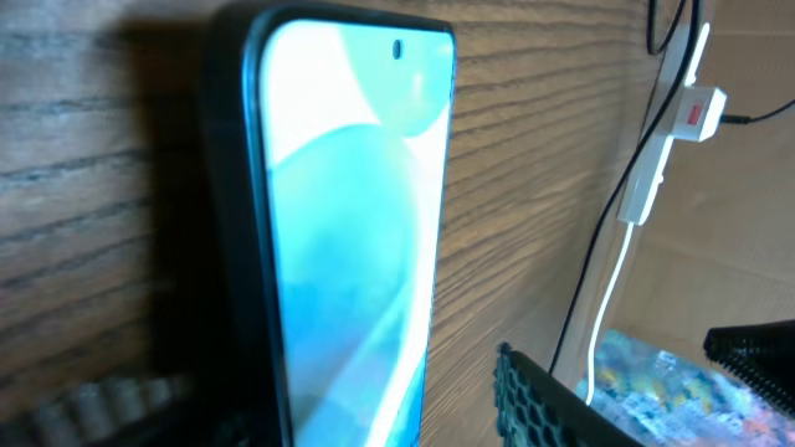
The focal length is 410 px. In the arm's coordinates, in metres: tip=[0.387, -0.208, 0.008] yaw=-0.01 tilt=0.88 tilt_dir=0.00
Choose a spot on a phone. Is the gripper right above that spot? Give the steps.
Phone: at (329, 76)
Where the gripper would land: (383, 360)
Error right in the picture ~ -0.013 m
Error up in the picture ~ 0.066 m
Picture right, in the arm's axes = (cos(yaw), sin(yaw)) = (cos(-0.01), sin(-0.01)) = (1.000, -0.010)
Picture up, in the arm's axes = (-sin(yaw), cos(yaw)) = (0.010, 1.000)
Move = error right * picture right + error up * picture up = -0.013 * (1.000, -0.010) + 0.066 * (0.010, 1.000) = (-0.012, 0.066) m
Goal = tip + move = (0.387, -0.208) + (-0.012, 0.066) = (0.375, -0.142) m
Distance to move = sqrt((-0.012)**2 + 0.066**2) = 0.067 m
Lined up (within 0.02 m)? 0.067 >= 0.02, so no
